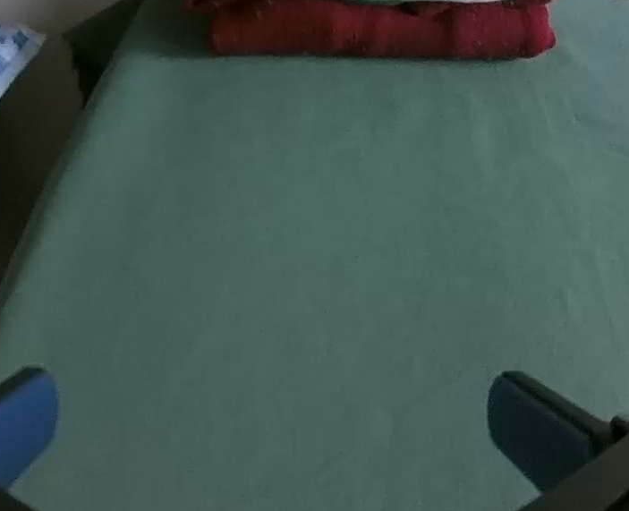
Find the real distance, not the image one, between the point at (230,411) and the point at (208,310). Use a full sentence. The real-world distance between the point at (230,411) and the point at (208,310) is approximately 5.9 cm.
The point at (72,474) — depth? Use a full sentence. From where the picture was taken, the point at (72,474) is about 27.2 cm away.
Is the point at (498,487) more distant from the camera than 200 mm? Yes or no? Yes
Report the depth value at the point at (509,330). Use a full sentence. The point at (509,330) has a depth from the camera of 32.5 cm.
